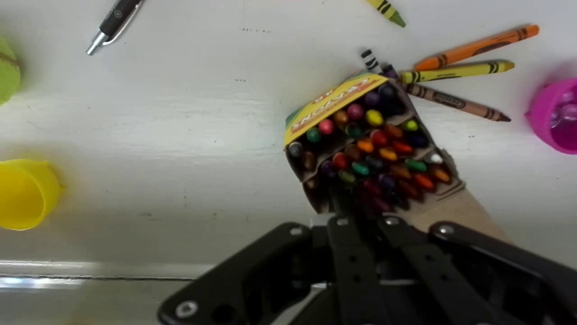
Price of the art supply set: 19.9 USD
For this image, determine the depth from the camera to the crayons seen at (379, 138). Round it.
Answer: About 18 cm from the camera.
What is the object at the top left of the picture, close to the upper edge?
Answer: It is a pen with a dark barrel and a silver tip.
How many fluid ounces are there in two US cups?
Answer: There are 16 US fluid ounces in two US cups.
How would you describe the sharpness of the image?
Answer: Somewhat soft and slightly blurry.
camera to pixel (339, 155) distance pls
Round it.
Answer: Estimated at 18 cm.
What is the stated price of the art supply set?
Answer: The stated price of the art supply set is 19.9 USD.
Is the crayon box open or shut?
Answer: The crayon box is open.
